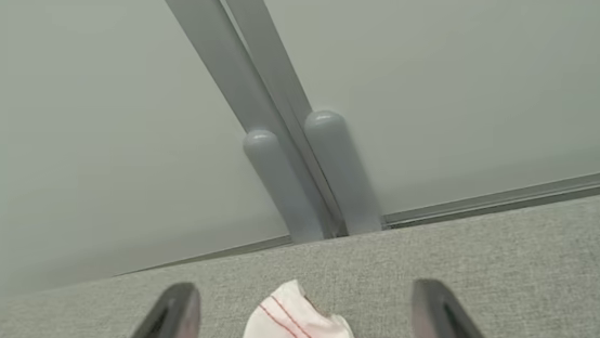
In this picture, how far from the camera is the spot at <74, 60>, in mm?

Its depth is about 501 mm.

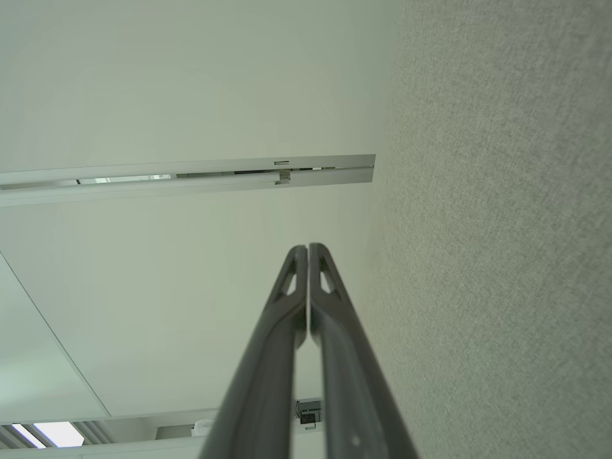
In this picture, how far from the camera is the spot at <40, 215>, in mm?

Its depth is about 755 mm.

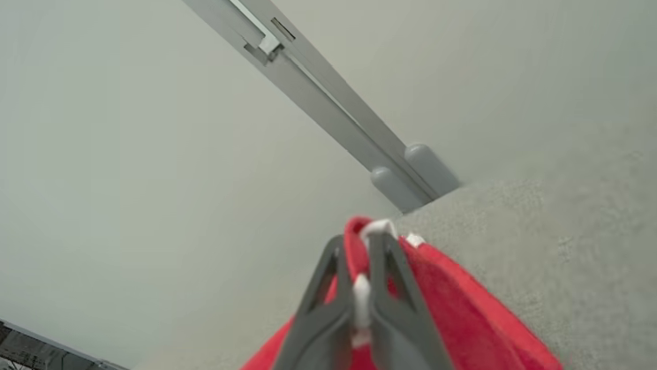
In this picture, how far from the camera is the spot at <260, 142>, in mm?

Its depth is about 660 mm.

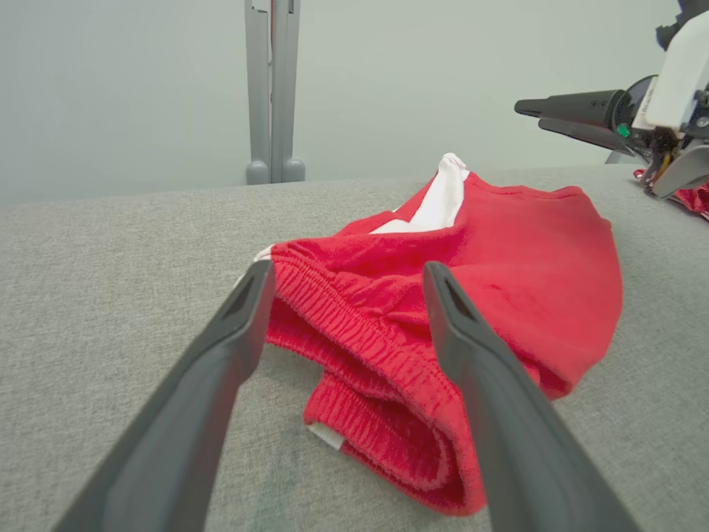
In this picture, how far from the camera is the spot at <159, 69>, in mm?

Its depth is about 470 mm.

